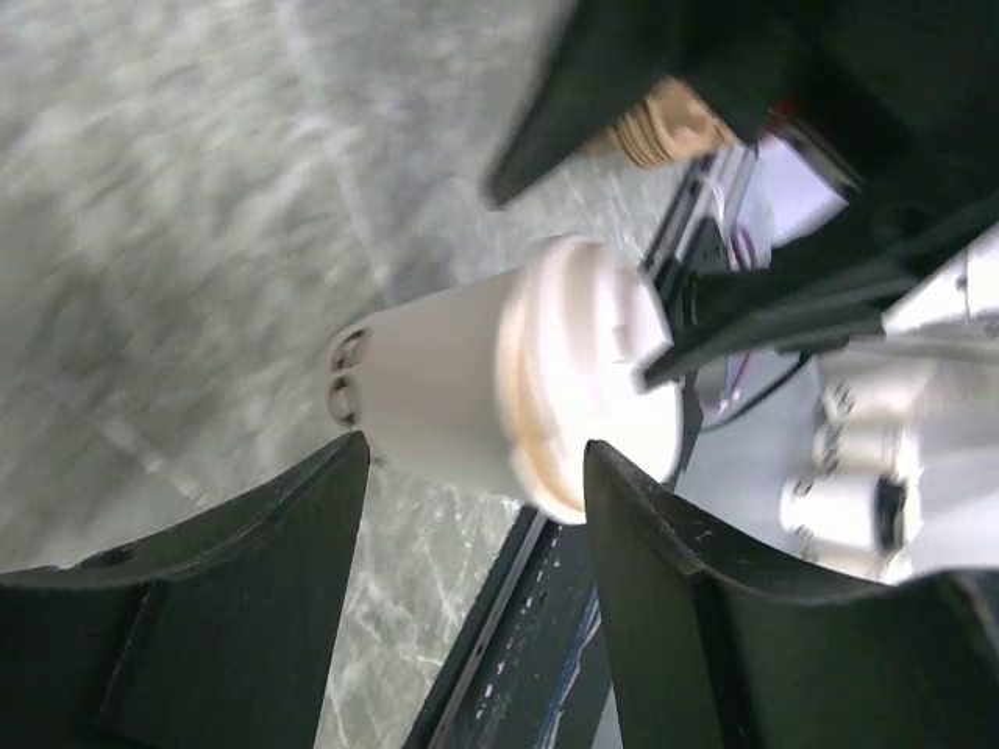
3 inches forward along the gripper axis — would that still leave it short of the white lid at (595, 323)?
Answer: no
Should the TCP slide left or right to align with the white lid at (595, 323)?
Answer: right
